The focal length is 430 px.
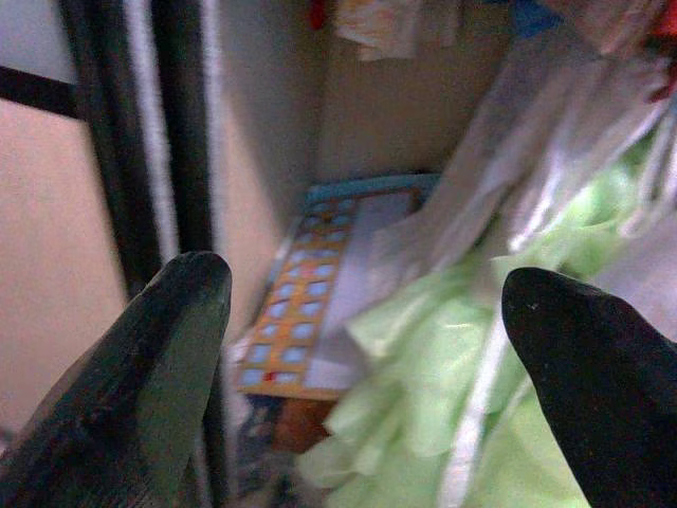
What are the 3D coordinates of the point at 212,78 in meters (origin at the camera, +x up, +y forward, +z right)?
(0.086, 0.211, -0.064)

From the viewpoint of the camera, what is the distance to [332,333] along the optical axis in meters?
0.527

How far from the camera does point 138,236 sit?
24.2 centimetres

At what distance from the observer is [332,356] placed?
0.502m

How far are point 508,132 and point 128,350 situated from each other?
1.185 ft

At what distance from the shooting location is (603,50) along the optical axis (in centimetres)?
22.4

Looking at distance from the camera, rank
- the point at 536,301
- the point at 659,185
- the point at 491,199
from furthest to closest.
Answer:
the point at 491,199
the point at 659,185
the point at 536,301

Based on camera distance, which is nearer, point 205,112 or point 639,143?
point 205,112

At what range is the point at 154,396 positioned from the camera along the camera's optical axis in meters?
0.062

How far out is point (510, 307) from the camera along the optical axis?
99mm

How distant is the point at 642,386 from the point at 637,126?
0.261 m

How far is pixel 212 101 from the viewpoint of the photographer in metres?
0.216

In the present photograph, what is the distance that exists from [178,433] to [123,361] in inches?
0.77

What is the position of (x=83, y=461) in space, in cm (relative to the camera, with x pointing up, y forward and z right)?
(-2.5, 5.1, -3.1)

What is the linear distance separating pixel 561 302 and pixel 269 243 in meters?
0.569

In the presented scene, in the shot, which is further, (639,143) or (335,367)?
(335,367)

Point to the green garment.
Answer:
(444, 361)

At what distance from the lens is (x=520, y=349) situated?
0.312 ft
